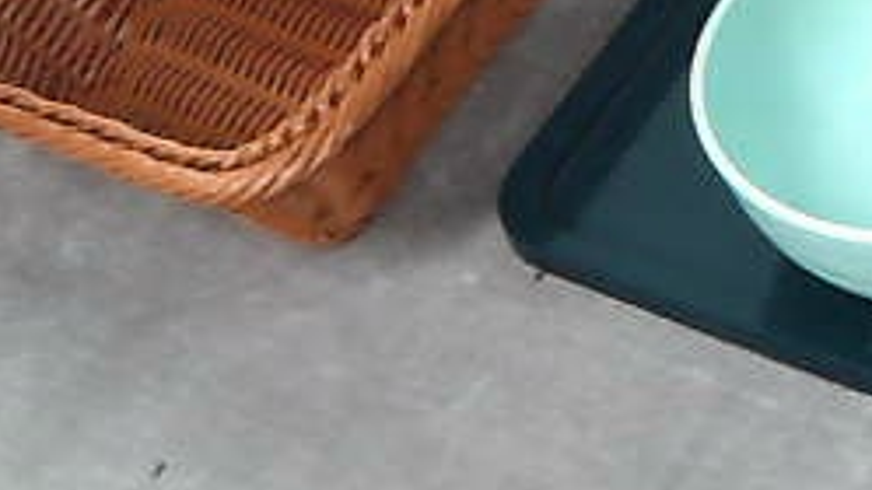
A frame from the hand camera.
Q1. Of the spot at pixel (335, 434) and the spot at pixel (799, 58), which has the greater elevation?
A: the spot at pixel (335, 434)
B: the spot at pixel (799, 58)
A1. B

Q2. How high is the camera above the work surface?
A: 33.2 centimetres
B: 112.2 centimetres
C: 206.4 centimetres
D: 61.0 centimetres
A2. A

